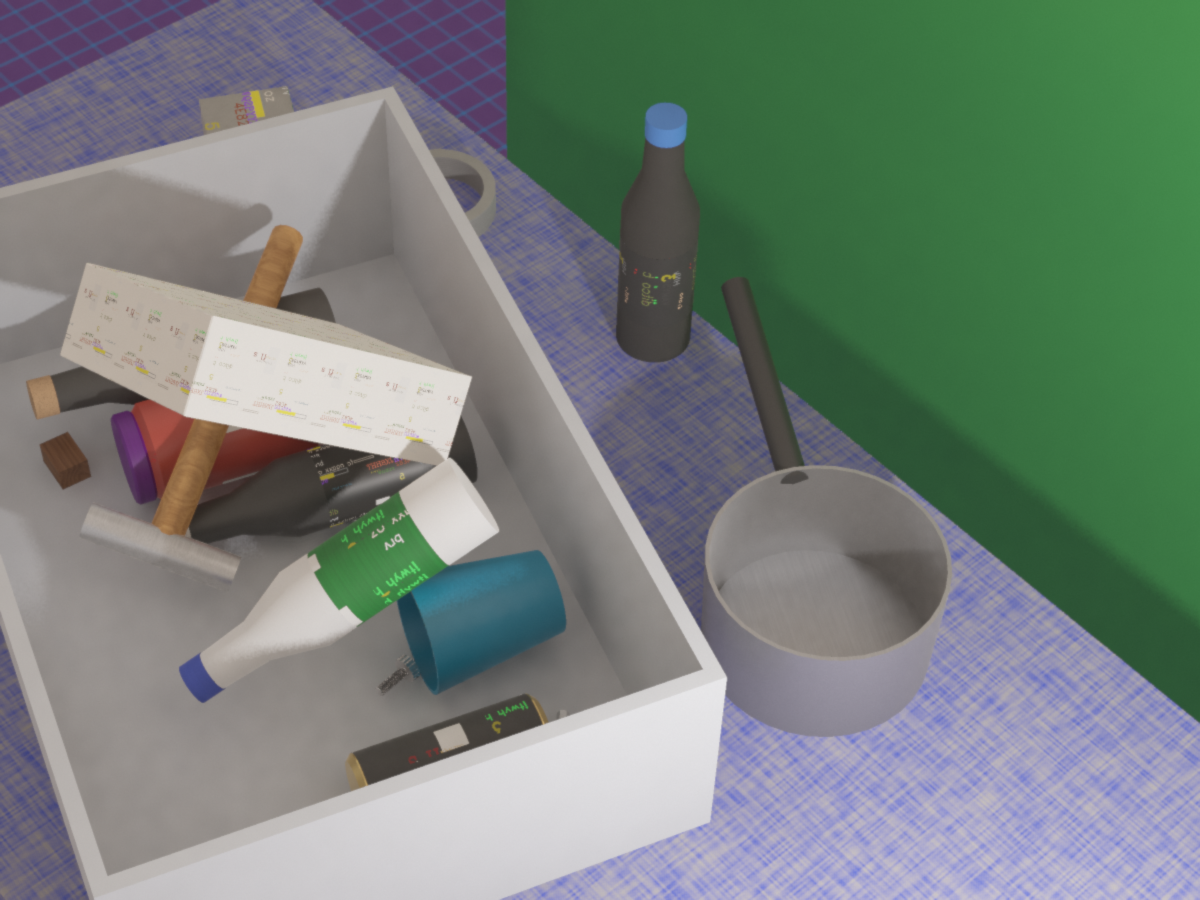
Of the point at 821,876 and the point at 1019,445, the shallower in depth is the point at 821,876.
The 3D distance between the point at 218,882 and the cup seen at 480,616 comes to 0.29 metres.
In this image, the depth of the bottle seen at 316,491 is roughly 1.65 metres.
